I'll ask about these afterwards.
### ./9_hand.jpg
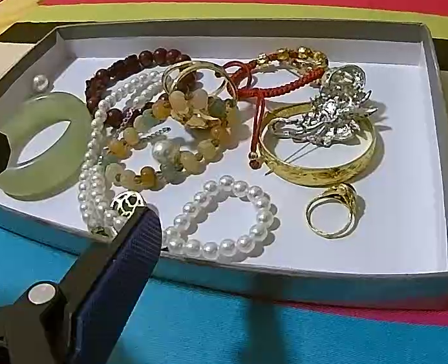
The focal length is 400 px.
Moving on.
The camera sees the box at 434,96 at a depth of 18.0 cm.
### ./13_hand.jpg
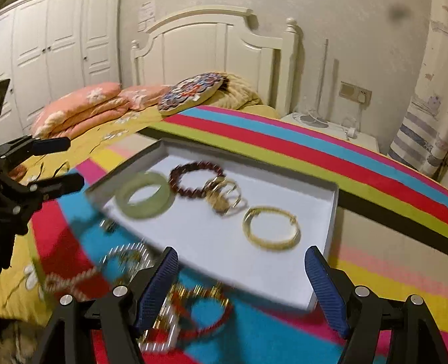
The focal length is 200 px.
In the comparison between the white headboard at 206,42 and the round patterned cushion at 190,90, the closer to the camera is the round patterned cushion.
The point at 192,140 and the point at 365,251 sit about 36.6 cm from each other.
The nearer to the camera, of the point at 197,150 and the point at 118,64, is the point at 197,150.
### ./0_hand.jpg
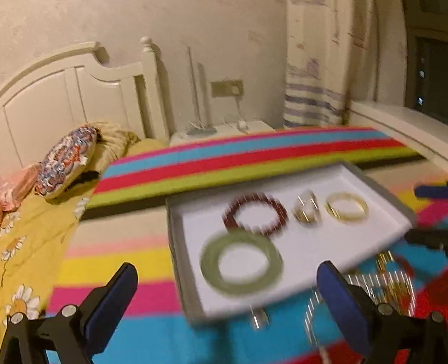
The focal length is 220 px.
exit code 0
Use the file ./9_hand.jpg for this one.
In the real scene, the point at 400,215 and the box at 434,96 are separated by 6.8 cm, point to point.
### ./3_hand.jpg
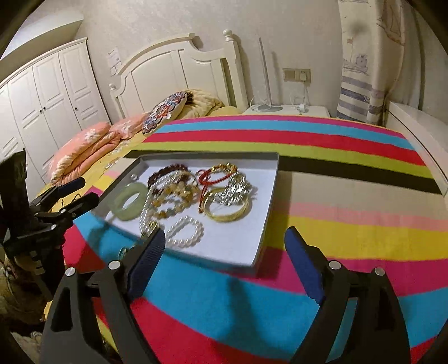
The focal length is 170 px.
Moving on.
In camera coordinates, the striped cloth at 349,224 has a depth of 16.0 cm.
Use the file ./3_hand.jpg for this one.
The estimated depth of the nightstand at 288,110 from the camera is 91.6 cm.
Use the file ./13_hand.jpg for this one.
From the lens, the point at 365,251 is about 18.2 cm away.
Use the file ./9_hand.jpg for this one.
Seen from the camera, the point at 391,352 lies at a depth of 12.9 cm.
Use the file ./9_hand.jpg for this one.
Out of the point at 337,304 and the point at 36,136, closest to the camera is the point at 337,304.
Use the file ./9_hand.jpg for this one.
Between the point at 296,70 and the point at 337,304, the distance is 15.4 cm.
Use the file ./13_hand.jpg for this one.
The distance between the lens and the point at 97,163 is 36.6 cm.
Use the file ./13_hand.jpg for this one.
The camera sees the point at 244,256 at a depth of 18.9 cm.
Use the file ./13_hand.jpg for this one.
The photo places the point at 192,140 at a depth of 41.8 cm.
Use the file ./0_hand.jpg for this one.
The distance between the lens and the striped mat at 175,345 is 14.5 cm.
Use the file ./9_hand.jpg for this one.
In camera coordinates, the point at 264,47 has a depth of 25.7 cm.
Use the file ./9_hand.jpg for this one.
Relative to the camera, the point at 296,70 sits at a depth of 24.1 cm.
